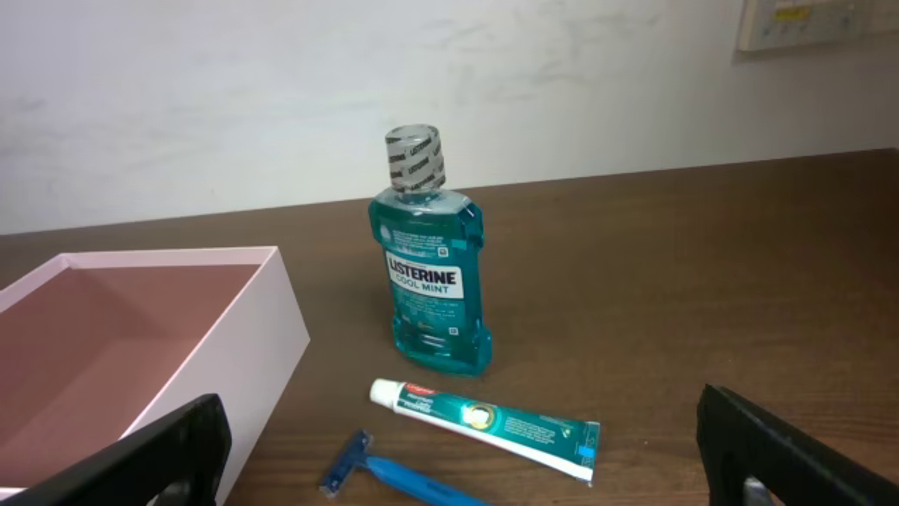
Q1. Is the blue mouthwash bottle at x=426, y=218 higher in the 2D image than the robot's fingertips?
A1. Yes.

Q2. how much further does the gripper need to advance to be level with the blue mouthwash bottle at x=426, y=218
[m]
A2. 0.174 metres or so.

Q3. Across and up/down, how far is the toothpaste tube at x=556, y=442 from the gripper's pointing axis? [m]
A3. The in-plane displacement from the gripper axis to the toothpaste tube at x=556, y=442 amounts to 0.063 metres to the right and 0.137 metres down.

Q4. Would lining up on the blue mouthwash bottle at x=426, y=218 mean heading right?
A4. no

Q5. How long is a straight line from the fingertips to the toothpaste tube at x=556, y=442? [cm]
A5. The toothpaste tube at x=556, y=442 is 19.3 centimetres away.

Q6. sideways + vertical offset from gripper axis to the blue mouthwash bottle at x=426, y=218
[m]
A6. Shift 0.012 metres to the left and 0.021 metres down.

